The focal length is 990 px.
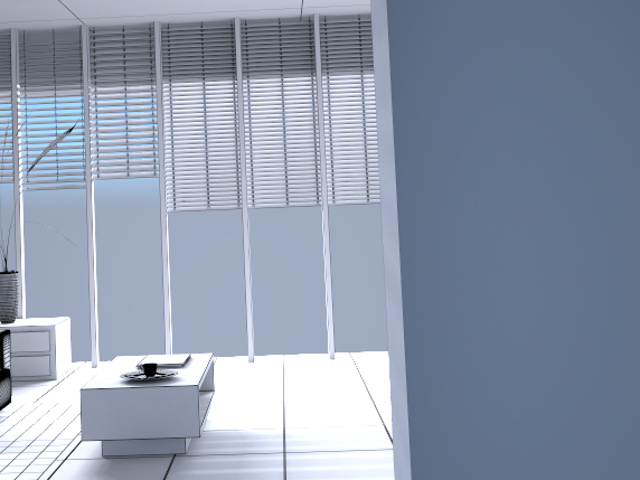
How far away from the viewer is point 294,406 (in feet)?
22.2

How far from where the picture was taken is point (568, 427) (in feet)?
8.48

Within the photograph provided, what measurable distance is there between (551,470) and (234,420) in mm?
4003

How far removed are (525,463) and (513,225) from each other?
59 cm

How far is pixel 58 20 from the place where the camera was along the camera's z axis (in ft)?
27.4

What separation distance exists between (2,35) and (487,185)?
24.2 feet

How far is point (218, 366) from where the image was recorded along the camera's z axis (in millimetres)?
8576

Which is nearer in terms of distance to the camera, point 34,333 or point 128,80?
point 34,333

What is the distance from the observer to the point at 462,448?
8.45 ft

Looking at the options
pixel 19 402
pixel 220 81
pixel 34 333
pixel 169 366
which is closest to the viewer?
pixel 169 366

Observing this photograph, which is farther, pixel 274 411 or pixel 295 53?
pixel 295 53

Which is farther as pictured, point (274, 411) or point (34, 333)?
point (34, 333)

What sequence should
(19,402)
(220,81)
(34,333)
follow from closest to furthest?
1. (19,402)
2. (34,333)
3. (220,81)

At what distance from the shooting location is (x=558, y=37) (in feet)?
8.39

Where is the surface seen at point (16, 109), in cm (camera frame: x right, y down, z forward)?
(-272, -117, 860)

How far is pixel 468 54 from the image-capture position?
8.36ft

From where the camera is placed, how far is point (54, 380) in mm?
8071

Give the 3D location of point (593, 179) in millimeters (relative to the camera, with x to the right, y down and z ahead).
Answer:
(693, -157, 2570)

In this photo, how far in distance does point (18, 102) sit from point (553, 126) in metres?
6.98

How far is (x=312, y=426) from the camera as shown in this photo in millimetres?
6140

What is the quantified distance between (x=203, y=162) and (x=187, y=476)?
419 centimetres

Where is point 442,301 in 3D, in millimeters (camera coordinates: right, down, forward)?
(308, 153, 2565)

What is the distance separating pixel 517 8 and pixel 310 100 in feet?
20.8
